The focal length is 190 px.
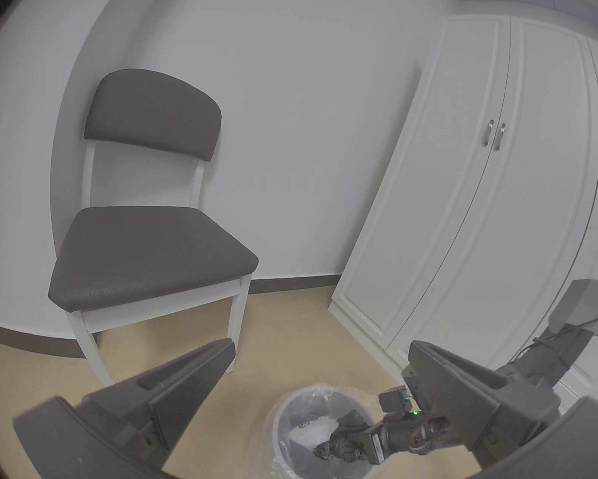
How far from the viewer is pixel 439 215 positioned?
59.1cm

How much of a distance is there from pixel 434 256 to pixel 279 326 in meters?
0.713

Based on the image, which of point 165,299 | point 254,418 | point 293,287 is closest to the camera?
point 165,299

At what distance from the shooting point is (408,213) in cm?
69.7

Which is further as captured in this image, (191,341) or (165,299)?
(191,341)

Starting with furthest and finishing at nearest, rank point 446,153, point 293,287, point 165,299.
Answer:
1. point 293,287
2. point 446,153
3. point 165,299

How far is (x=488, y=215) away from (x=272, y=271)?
963mm

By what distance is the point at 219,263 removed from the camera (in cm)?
35.4

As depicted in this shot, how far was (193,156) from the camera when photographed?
53.5cm

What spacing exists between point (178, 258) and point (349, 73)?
3.141 feet

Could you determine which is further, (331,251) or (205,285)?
(331,251)

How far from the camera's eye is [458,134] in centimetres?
52.5

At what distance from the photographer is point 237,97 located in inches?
22.07

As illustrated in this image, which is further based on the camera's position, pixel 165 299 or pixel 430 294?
pixel 430 294

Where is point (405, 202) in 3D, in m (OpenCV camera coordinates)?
(0.432, -0.157, 0.709)

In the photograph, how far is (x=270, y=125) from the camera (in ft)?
2.183

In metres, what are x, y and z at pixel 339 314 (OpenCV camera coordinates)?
(0.214, 0.400, 0.969)

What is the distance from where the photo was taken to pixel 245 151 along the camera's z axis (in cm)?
67.0

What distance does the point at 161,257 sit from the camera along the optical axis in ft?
0.990

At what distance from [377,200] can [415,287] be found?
0.417 m

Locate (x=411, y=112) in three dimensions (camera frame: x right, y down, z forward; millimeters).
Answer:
(488, -580, 681)

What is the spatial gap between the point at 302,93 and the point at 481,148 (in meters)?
0.694

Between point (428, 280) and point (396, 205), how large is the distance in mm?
334
